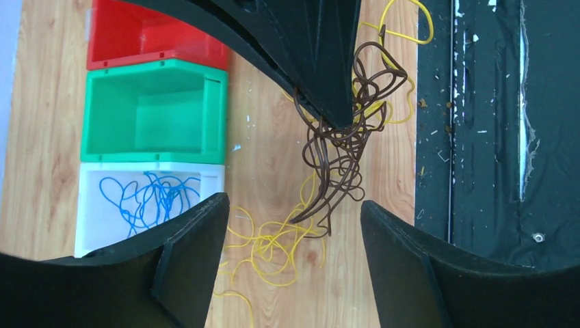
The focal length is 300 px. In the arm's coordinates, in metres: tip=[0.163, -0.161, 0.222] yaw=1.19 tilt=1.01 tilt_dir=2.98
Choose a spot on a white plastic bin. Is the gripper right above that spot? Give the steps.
White plastic bin: at (150, 168)
Spot straight below the gripper: (353, 200)
Gap right in the image ≈ -0.222 m
Gap up in the image ≈ 0.032 m
Image right, in the arm's axes = (cos(yaw), sin(yaw)) = (cos(1.19), sin(1.19)) = (0.372, 0.928)
Image up, in the arm's axes = (-sin(yaw), cos(yaw)) = (-0.928, 0.372)
Move = gap right × image right + gap up × image up = -0.222 × (0.372, 0.928) + 0.032 × (-0.928, 0.372) = (-0.112, -0.194) m
Target = tip + move = (0.163, -0.161) + (-0.112, -0.194) = (0.051, -0.355) m
Length of the move = √((-0.112)² + (-0.194)²) = 0.224 m
Lined up (within 0.02 m)? 0.224 ≥ 0.02, so no
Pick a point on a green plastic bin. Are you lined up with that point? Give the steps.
Green plastic bin: at (109, 116)
Spot straight below the gripper: (353, 200)
Gap right in the image ≈ -0.326 m
Gap up in the image ≈ 0.107 m
Image right, in the arm's axes = (cos(yaw), sin(yaw)) = (cos(1.19), sin(1.19)) = (0.372, 0.928)
Image up, in the arm's axes = (-sin(yaw), cos(yaw)) = (-0.928, 0.372)
Move = gap right × image right + gap up × image up = -0.326 × (0.372, 0.928) + 0.107 × (-0.928, 0.372) = (-0.221, -0.263) m
Target = tip + move = (0.163, -0.161) + (-0.221, -0.263) = (-0.058, -0.424) m
Length of the move = √((-0.221)² + (-0.263)²) = 0.344 m
Lined up (within 0.02 m)? 0.344 ≥ 0.02, so no
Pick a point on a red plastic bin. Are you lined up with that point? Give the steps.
Red plastic bin: at (137, 34)
Spot straight below the gripper: (353, 200)
Gap right in the image ≈ -0.325 m
Gap up in the image ≈ 0.245 m
Image right, in the arm's axes = (cos(yaw), sin(yaw)) = (cos(1.19), sin(1.19)) = (0.372, 0.928)
Image up, in the arm's axes = (-sin(yaw), cos(yaw)) = (-0.928, 0.372)
Move = gap right × image right + gap up × image up = -0.325 × (0.372, 0.928) + 0.245 × (-0.928, 0.372) = (-0.348, -0.210) m
Target = tip + move = (0.163, -0.161) + (-0.348, -0.210) = (-0.185, -0.371) m
Length of the move = √((-0.348)² + (-0.210)²) = 0.406 m
Lined up (within 0.02 m)? 0.406 ≥ 0.02, so no
